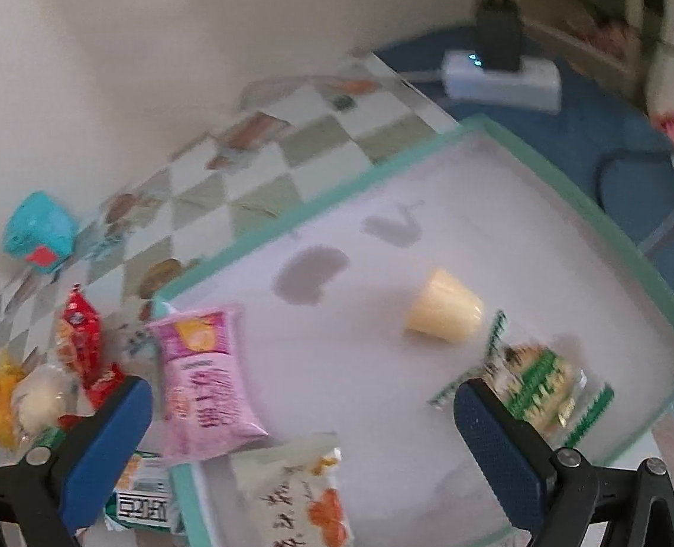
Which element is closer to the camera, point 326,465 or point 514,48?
point 326,465

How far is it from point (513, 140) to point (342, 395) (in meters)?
0.210

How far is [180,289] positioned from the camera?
0.256 metres

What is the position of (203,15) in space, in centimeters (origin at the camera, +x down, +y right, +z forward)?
(-29.6, -14.4, 31.6)

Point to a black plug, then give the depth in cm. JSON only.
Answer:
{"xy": [499, 35], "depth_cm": 24.1}

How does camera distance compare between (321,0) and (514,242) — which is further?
(321,0)

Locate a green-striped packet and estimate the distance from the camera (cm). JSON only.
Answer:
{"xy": [541, 387], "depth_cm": 15.1}

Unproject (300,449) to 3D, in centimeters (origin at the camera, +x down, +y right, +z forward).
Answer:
(9.7, -1.9, 18.3)

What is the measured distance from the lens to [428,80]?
1.125 feet

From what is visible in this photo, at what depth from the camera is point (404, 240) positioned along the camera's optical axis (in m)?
0.247

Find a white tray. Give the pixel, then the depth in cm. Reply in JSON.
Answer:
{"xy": [589, 209], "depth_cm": 18.7}

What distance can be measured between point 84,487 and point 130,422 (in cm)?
2.8

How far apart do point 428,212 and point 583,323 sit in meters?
0.132

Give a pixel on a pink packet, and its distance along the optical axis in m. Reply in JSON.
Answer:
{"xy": [206, 381], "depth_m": 0.192}

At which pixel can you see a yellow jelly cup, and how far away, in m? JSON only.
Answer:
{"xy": [442, 311], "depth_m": 0.180}

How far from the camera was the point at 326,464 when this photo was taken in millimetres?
168

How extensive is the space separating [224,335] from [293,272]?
0.070 metres

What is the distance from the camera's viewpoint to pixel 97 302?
323mm

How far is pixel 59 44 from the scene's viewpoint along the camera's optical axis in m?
0.261

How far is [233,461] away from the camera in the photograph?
184 millimetres

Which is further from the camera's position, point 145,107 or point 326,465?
point 145,107

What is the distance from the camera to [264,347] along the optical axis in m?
0.235
